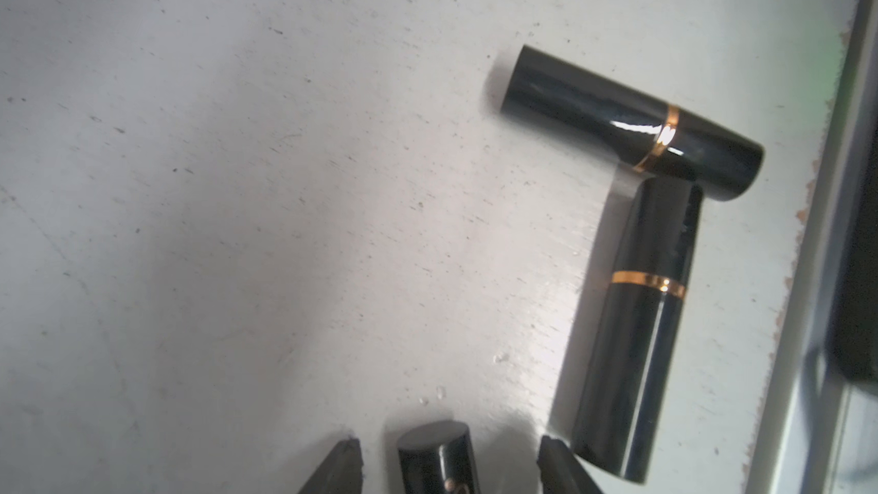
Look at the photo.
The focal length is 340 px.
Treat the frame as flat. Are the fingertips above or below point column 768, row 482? Above.
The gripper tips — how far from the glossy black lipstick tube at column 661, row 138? 0.107 m.
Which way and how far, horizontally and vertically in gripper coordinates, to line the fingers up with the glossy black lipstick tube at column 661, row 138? Right: 0.068 m / up: 0.069 m.
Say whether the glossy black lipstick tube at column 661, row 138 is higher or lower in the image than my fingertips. Higher.
